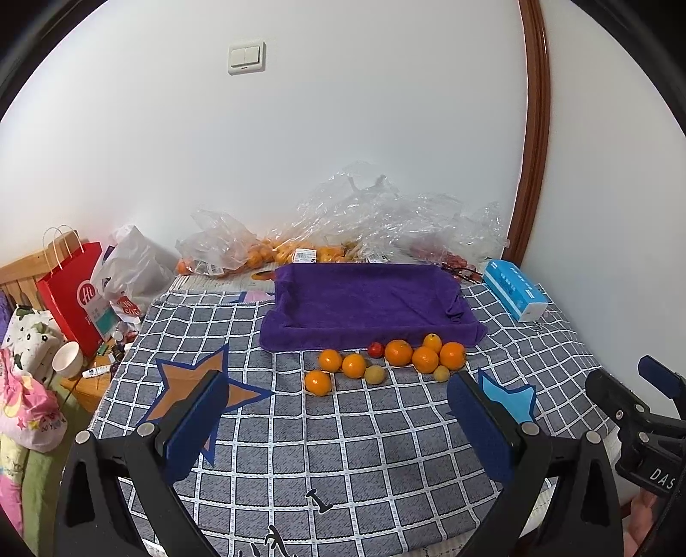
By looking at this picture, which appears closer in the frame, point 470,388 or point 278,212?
point 470,388

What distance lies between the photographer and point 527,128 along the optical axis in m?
0.509

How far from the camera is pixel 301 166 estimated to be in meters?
0.569

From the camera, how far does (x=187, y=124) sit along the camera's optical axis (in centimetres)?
46.1

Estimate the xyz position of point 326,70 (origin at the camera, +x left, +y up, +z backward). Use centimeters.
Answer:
(2.9, 51.9, -43.6)

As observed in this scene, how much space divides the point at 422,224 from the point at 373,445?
0.441m

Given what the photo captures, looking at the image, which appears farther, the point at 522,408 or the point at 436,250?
the point at 436,250

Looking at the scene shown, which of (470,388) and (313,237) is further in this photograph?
(313,237)

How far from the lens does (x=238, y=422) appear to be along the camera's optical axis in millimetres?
280

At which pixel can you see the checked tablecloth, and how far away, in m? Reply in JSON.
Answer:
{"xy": [343, 450], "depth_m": 0.260}

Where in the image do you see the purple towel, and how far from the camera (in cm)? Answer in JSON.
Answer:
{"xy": [364, 300], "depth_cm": 50.3}

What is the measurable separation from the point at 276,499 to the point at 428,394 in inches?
9.36

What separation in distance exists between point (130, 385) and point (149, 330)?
0.136 metres

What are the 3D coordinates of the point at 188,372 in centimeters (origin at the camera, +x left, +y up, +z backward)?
(22.0, -11.0, -33.3)

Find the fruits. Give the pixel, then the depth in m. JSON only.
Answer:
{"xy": [398, 353], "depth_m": 0.365}

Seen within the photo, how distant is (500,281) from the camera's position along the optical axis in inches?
19.72

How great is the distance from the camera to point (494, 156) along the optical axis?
1.873ft

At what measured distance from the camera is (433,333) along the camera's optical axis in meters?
0.398

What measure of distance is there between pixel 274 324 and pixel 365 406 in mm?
176

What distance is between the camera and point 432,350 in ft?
1.181
